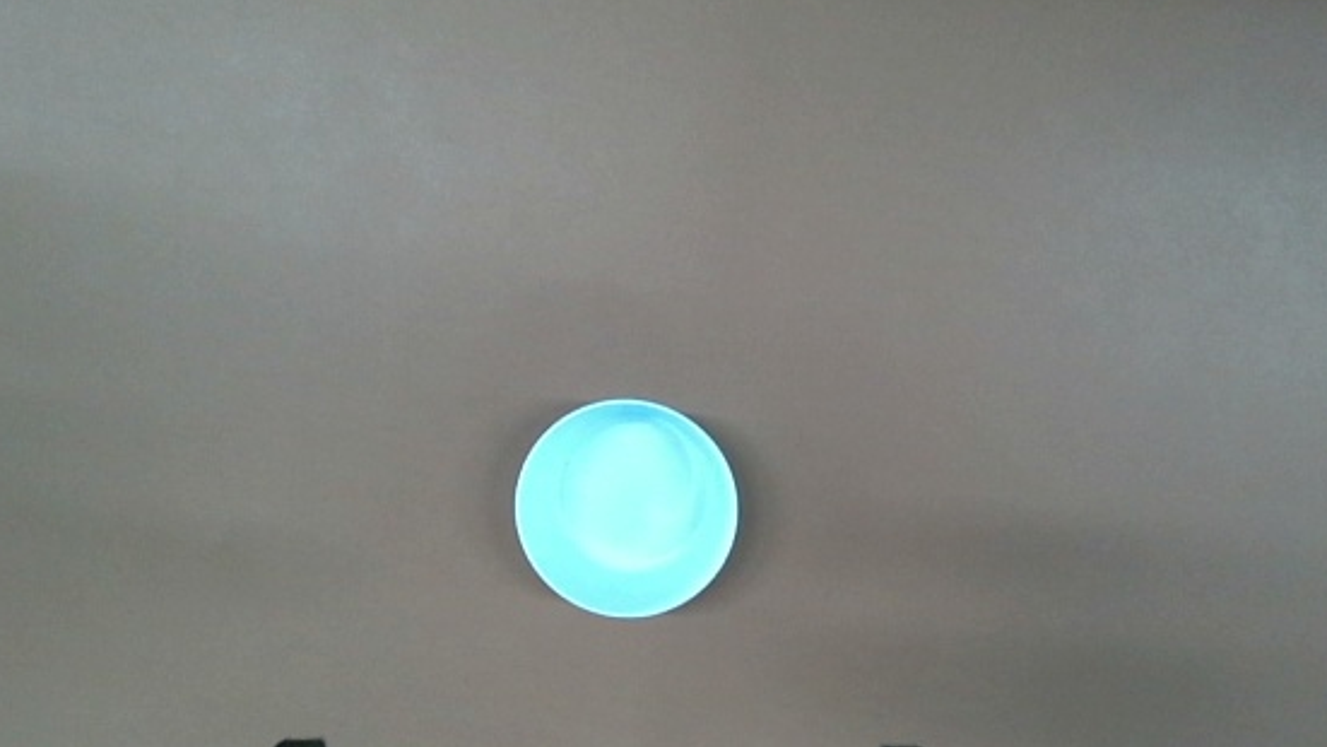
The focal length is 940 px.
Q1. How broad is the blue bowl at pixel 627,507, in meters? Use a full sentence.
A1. The width of the blue bowl at pixel 627,507 is 0.126 meters.

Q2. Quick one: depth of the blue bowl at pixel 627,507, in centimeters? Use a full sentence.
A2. The distance from the camera to the blue bowl at pixel 627,507 is 54.1 centimeters.

